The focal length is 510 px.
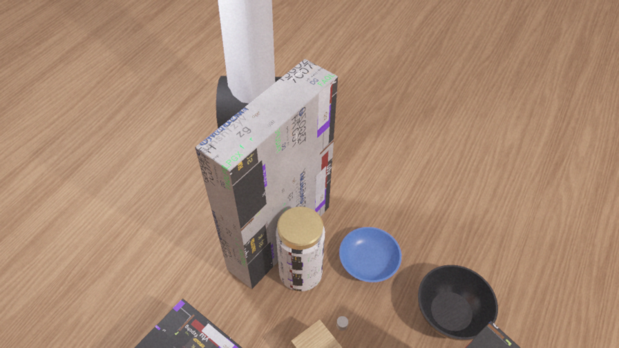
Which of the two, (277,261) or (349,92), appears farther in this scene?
(349,92)

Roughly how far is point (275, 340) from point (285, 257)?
131mm

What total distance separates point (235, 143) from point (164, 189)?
1.235 feet

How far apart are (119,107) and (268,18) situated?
0.429 meters

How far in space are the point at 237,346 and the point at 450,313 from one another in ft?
1.049

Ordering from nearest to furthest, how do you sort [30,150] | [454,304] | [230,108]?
[454,304] < [230,108] < [30,150]

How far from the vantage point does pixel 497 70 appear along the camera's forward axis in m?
1.100

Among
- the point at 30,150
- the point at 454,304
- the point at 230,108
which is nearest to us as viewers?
the point at 454,304

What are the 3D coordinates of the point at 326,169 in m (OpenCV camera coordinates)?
(0.026, -0.007, 0.776)

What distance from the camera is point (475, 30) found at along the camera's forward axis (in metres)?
1.184

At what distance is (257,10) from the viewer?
727 millimetres

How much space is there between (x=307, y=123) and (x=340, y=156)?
31.6 centimetres

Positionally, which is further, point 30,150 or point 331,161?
point 30,150

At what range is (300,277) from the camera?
2.427ft

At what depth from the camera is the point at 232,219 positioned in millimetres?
640

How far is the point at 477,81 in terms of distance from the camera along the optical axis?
107.8cm

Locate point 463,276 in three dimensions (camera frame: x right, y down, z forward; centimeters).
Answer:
(23.3, 15.6, 77.2)

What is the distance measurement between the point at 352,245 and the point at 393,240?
0.066 m

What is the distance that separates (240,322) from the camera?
2.474 feet

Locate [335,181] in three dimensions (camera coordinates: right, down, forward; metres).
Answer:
(0.047, 0.013, 0.914)

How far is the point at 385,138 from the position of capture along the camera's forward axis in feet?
3.206

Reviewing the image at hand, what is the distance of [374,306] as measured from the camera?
770 mm

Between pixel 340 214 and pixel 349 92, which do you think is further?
pixel 349 92
